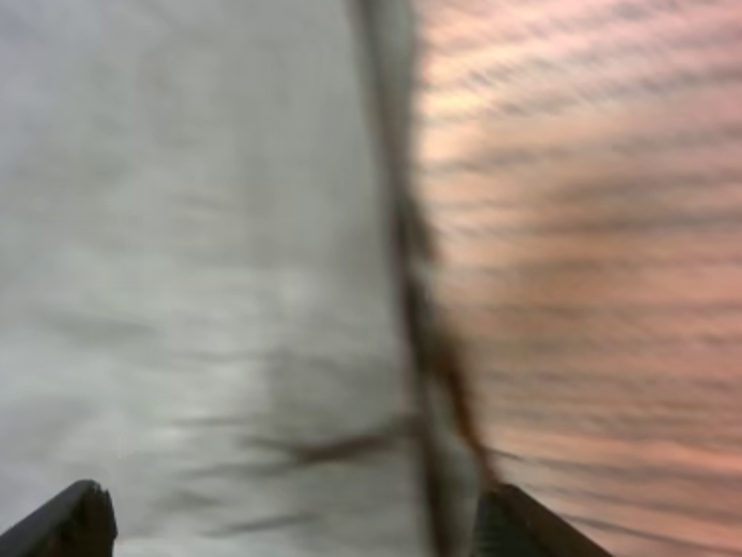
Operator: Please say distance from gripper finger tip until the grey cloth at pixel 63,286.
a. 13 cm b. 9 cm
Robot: a
